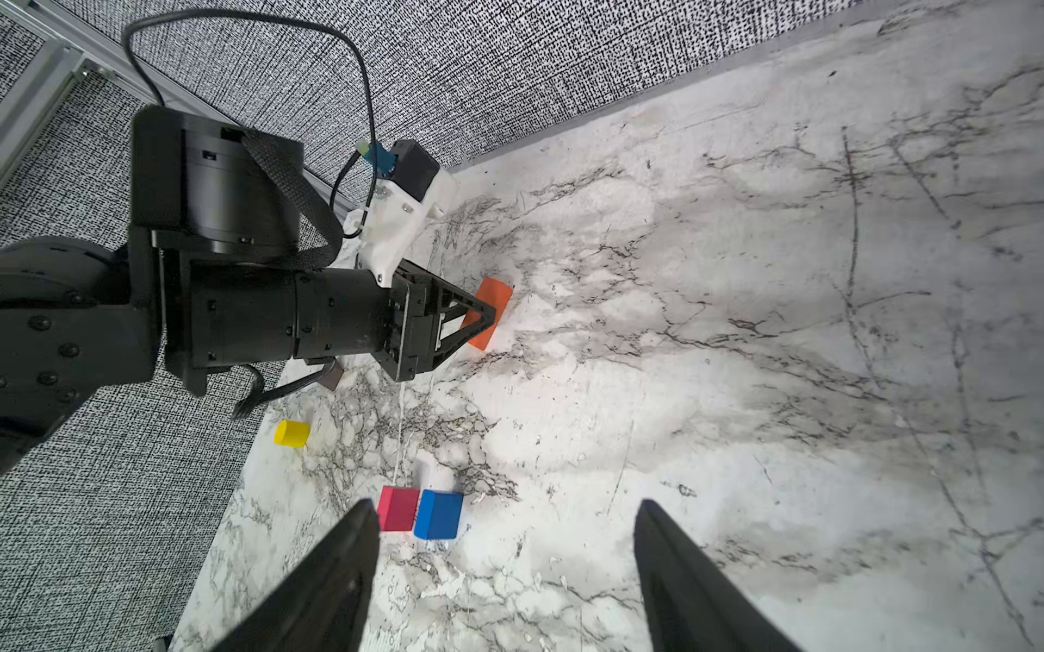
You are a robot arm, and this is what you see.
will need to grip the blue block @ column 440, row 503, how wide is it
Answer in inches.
1.3 inches.
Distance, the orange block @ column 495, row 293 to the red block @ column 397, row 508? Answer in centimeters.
19.0 centimeters.
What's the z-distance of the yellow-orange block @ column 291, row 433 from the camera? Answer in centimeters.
47.4 centimeters.
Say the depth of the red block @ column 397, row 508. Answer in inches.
11.9 inches.
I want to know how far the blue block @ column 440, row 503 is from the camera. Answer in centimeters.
27.1 centimeters.
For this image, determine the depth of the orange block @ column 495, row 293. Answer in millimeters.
340 millimeters.
